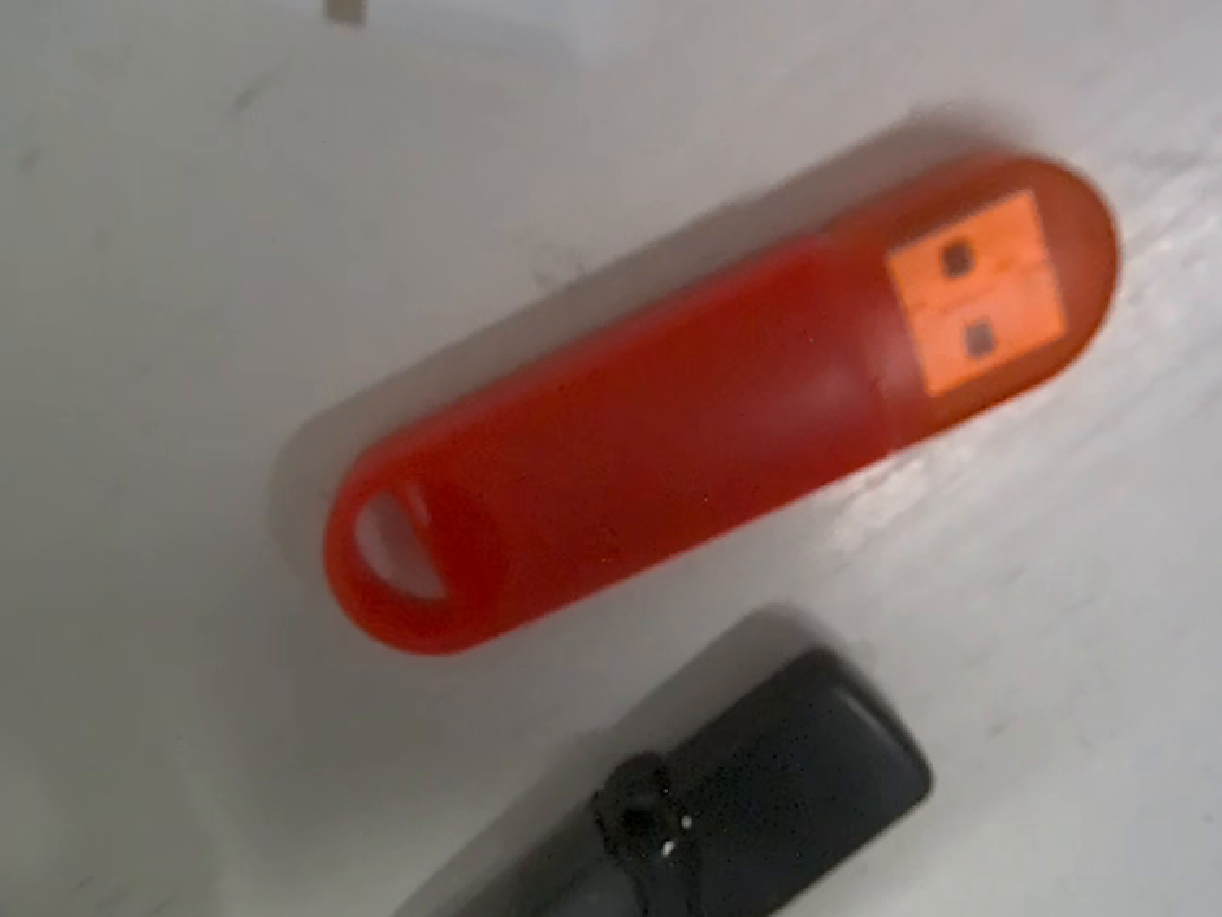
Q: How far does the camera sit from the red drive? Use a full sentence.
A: In camera coordinates, the red drive has a depth of 8.0 centimeters.
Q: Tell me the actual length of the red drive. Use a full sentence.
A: Based on the photo, the length of the red drive is estimated at 6.4 centimeters.
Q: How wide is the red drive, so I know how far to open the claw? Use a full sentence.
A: The real width of the red drive is roughly 1.7 centimeters.
